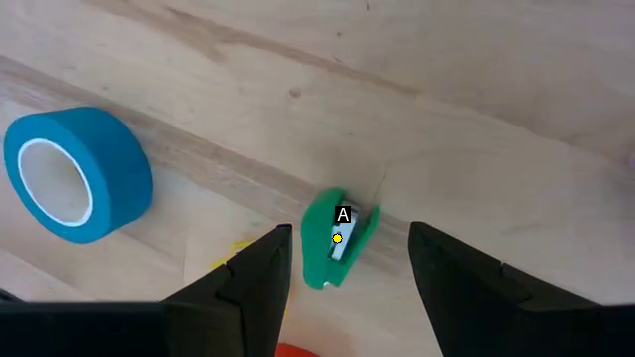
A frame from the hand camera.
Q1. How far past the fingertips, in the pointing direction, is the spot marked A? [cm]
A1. 0.8

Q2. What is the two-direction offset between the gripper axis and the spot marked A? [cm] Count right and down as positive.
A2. (-0.4, +0.6)

